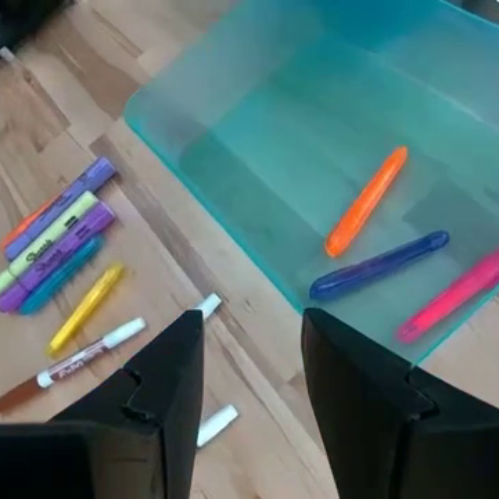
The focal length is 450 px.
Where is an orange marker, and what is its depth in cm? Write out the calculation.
Position in the image: (352, 221)
Endpoints: (327, 254), (406, 149)
Apparent size = sqrt((406 - 327)^2 + (254 - 149)^2) = 131 px
True size ≈ 8.9 cm
Depth = focal length * true size / apparent size = 450 * 8.9 / 131 = 30.6 cm
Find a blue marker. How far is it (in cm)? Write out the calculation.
Position in the image: (349, 277)
Endpoints: (309, 295), (449, 237)
Apparent size = sqrt((449 - 309)^2 + (295 - 237)^2) = 152 px
True size ≈ 8.8 cm
Depth = focal length * true size / apparent size = 450 * 8.8 / 152 = 26.1 cm
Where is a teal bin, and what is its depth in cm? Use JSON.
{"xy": [319, 82], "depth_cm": 34.8}
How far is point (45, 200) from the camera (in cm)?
40.8
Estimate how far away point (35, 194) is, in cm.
41.5
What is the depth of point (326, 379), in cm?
8.7
